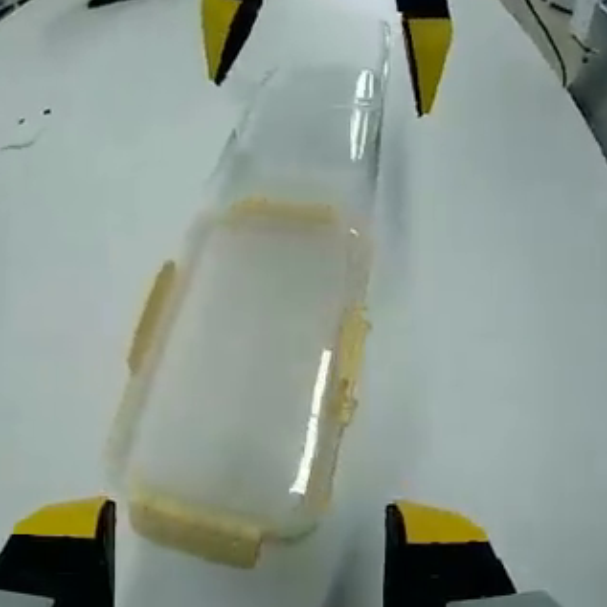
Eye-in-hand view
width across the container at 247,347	11.9 centimeters
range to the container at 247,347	21.0 centimeters
